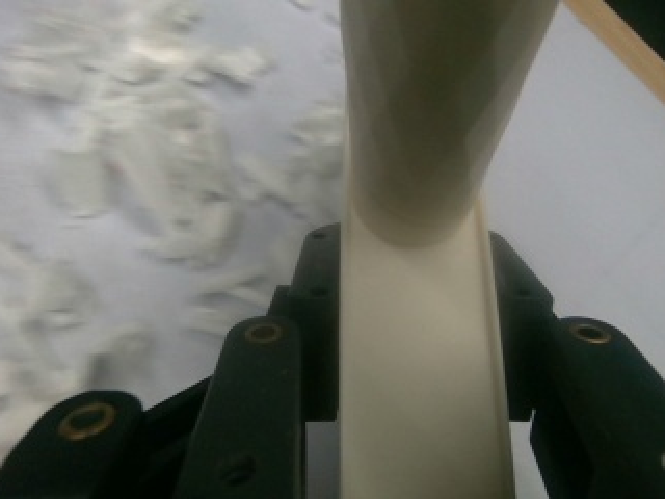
Is the spot at (568,456) less than 4 centimeters out from the lens?
No.
depth of the spot at (358,325)
[cm]
7.9 centimeters.
The spot at (11,171) is it farther from camera than the spot at (291,360)?
Yes.
how far away is the spot at (333,80) from the camera in this shot
[cm]
20.0 centimeters.
Depth estimate for the spot at (235,196), please. [cm]
16.0 centimeters.
